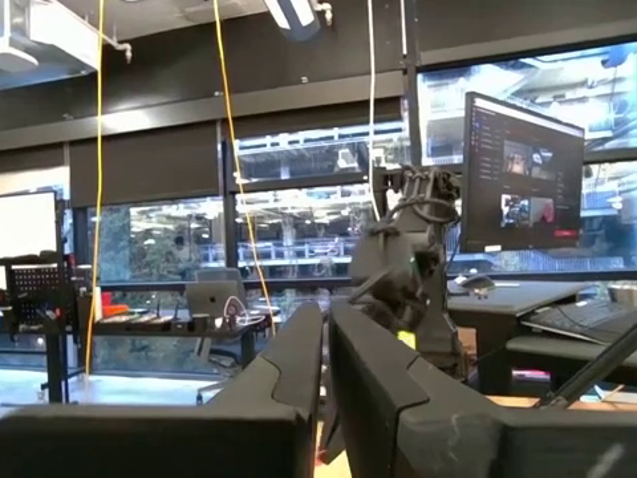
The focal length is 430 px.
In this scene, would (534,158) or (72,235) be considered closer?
(534,158)

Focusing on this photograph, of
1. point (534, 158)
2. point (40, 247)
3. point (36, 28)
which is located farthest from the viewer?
point (40, 247)

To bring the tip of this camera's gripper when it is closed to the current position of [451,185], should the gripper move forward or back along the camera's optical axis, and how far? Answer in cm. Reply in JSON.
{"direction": "forward", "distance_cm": 55.9}

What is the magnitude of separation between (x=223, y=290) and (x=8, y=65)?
80.22 inches

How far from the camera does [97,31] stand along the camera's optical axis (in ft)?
8.90

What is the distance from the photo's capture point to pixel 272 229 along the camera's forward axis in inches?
119.24

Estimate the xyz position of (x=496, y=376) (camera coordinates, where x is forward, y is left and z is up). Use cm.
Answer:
(92.6, -37.1, -28.8)

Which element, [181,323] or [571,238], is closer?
[571,238]

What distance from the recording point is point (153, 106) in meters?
2.98

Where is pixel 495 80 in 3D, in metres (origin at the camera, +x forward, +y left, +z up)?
(2.742, -1.082, 0.975)

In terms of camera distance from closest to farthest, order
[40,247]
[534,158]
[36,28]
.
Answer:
[534,158] → [36,28] → [40,247]

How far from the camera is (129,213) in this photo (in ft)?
10.35

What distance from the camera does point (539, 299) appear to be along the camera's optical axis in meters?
1.07

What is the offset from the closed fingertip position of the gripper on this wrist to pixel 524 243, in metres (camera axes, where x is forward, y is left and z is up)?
(0.963, -0.492, 0.008)

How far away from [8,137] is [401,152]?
9.502ft

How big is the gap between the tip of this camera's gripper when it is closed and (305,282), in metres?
2.90

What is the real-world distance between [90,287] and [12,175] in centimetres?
184.2

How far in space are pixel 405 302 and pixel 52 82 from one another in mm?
3556

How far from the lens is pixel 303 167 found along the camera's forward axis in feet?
9.65

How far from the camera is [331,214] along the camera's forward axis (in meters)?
2.97

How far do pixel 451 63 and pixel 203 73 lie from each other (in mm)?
1629

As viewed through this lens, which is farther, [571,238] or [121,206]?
[121,206]

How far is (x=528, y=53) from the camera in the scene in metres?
2.64

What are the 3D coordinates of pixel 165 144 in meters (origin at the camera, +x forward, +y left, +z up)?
(3.021, 1.109, 0.685)

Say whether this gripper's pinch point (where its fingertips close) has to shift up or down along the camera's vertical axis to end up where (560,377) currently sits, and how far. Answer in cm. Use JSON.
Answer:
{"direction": "down", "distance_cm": 24.7}

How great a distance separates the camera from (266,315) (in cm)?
212.6

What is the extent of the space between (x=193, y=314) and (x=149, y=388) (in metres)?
1.29
